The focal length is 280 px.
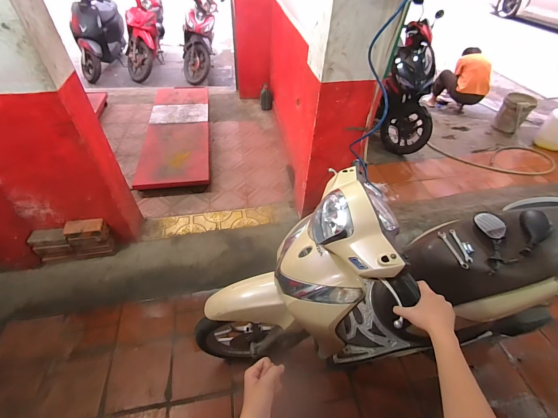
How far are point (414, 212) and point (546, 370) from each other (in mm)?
1171

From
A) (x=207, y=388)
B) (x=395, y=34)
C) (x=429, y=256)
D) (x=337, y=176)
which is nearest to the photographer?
(x=337, y=176)

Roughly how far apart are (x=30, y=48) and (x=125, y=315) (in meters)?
1.369

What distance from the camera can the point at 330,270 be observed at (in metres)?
0.981

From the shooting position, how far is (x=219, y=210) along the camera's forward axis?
2.157 m

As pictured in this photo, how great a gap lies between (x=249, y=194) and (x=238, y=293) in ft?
3.799

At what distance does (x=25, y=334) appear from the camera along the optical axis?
5.015 ft

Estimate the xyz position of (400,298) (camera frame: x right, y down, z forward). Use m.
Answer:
(0.299, 0.222, 0.694)

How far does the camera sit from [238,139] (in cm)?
276.9

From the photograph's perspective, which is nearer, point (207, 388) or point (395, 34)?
point (395, 34)

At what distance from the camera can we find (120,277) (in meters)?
1.785

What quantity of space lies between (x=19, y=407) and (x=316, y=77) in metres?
2.115

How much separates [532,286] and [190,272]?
1.676 meters

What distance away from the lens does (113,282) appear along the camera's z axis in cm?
176.9

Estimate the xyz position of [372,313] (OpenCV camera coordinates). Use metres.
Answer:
(0.449, 0.503, 1.355)

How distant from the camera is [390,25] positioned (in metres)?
1.229

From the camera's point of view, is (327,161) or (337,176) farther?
(327,161)

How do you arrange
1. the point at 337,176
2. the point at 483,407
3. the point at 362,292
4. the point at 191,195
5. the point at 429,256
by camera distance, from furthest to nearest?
the point at 191,195 → the point at 429,256 → the point at 337,176 → the point at 362,292 → the point at 483,407

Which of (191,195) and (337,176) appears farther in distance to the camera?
(191,195)

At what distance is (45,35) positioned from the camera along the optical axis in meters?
1.132

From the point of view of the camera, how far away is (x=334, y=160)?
1.755 metres

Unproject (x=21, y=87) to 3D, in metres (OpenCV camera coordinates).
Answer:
(-1.063, -0.504, 1.162)

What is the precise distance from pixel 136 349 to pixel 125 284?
1.413ft
